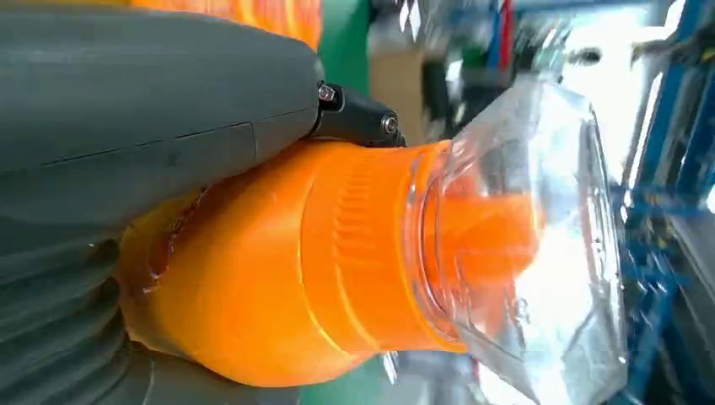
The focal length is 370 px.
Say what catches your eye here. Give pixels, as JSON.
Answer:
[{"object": "transparent cap", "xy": [524, 253]}]

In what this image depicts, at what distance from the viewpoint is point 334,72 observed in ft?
2.12

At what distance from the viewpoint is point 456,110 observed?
769 mm

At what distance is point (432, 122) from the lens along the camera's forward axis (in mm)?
768
